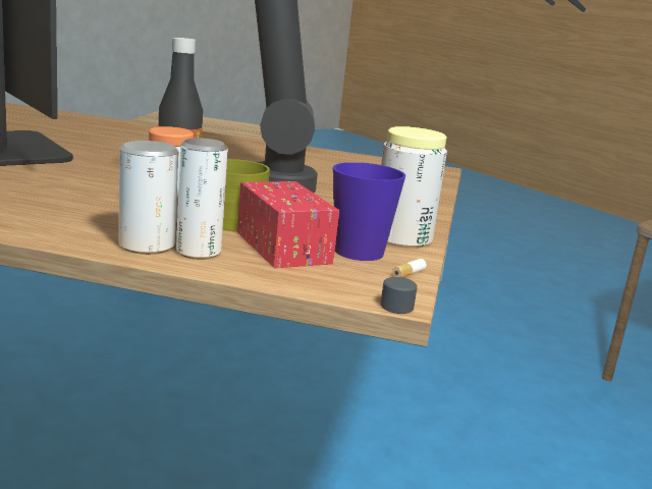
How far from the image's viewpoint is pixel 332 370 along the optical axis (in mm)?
1990

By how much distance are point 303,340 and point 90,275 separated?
1345 mm

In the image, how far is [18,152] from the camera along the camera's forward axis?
1.204m

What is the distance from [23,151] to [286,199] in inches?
22.43

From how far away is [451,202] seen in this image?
4.036ft

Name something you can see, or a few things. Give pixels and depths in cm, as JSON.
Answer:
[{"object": "can", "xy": [148, 197], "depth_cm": 82.8}, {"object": "cylinder", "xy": [398, 294], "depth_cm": 76.2}, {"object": "cup", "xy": [365, 208], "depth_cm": 88.1}]

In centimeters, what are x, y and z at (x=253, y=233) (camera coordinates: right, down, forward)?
(-9.0, -1.3, 91.0)

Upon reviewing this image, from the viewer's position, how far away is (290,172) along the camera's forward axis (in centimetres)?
115.7

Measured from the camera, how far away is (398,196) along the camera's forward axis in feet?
2.951

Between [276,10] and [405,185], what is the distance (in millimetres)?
344

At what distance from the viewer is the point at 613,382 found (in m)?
2.102

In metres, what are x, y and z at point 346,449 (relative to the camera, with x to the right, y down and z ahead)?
(0.047, 0.459, 1.650)

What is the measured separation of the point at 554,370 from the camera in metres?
2.134

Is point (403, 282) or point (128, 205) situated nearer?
point (403, 282)

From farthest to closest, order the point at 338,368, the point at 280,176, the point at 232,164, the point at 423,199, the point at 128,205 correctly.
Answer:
the point at 338,368 → the point at 280,176 → the point at 232,164 → the point at 423,199 → the point at 128,205

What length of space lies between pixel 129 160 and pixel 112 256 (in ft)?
0.367

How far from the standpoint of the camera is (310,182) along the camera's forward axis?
1159mm

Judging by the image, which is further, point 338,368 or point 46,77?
point 338,368
